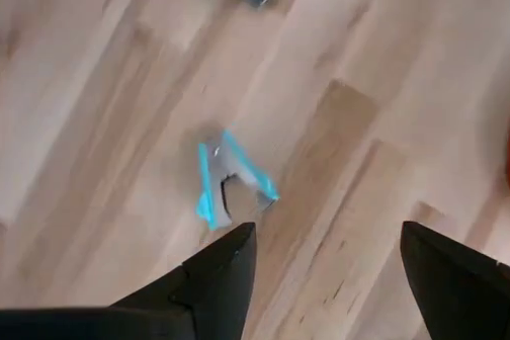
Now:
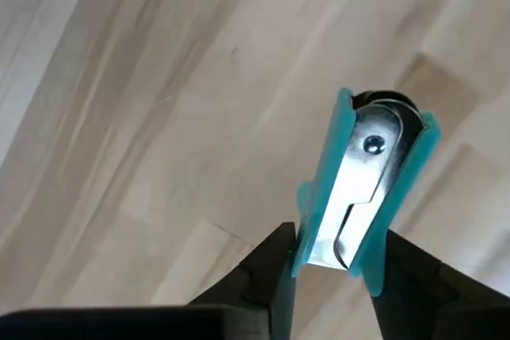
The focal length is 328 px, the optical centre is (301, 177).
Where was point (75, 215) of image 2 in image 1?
[89, 214]
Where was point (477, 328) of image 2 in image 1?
on the gripper
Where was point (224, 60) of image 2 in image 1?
[199, 93]
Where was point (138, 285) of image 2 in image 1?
[137, 269]
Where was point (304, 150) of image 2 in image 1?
[260, 152]
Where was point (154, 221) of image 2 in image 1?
[150, 214]
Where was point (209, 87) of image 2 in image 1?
[189, 112]
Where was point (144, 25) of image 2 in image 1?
[143, 74]
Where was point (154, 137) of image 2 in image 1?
[150, 150]
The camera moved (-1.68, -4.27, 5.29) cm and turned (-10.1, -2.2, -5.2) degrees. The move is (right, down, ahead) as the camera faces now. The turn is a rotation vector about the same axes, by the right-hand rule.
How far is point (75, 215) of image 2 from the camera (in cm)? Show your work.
Match in image 1: (89, 214)
Lens distortion: small
With the camera's turn undone = (89, 214) rotated by (10.1, 2.2, 5.2) degrees = (106, 138)
Disparity in y = 138 − 215 = -77 px
Pixels from centre = 138 − 177 = -39 px
Depth = (focal length × move down − pixels from centre × move ahead) ÷ disparity = (328 × (-4.27) − (-39) × 5.29) ÷ (-77) = (-1400.56 − (-206.31)) ÷ (-77) = -1194.25 ÷ (-77) = 15.5 cm
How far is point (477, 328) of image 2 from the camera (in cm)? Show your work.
Match in image 1: it moves with the camera, so can't triangulate
Depth ≈ 4.8 cm
